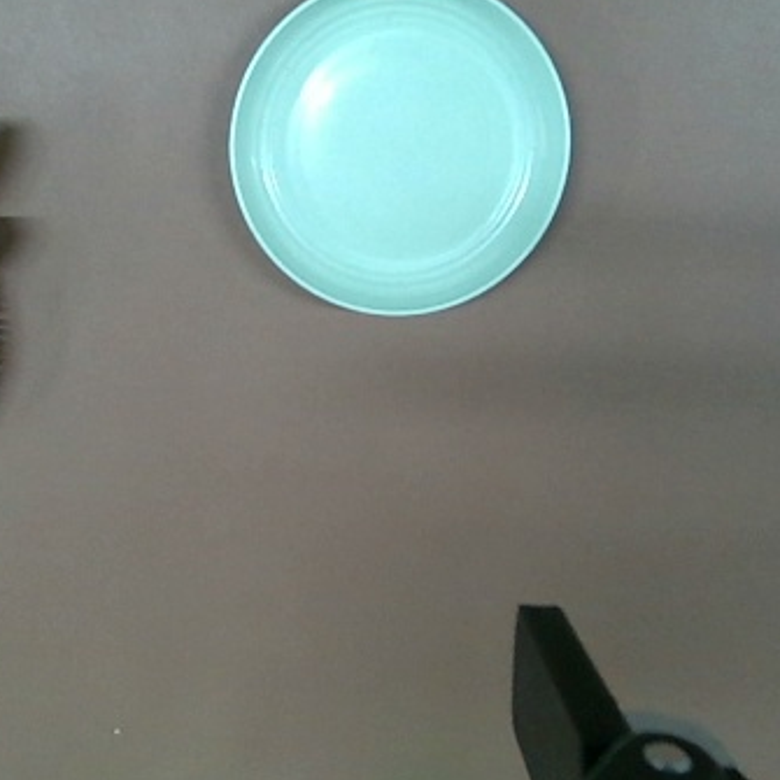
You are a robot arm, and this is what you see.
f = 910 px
the plate at (401, 112) above/below tool axis (wrist cam) ... Up by 6 inches.
remaining TCP advance to the plate at (401, 112) ... 15 inches.
the plate at (401, 112) horizontal side vs hand ... Right.
